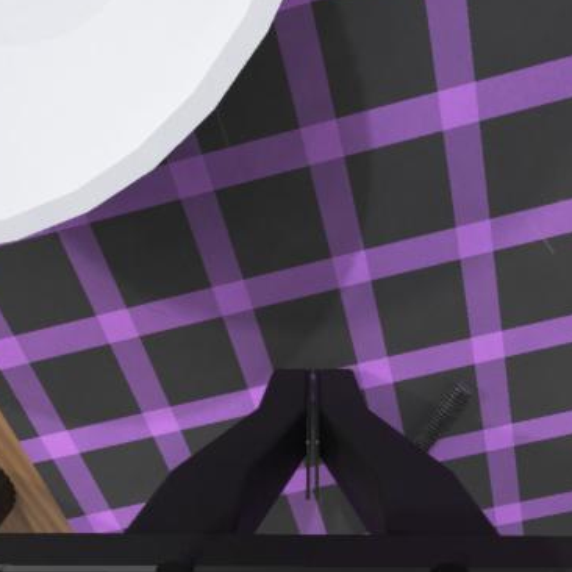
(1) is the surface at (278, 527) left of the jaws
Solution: Yep.
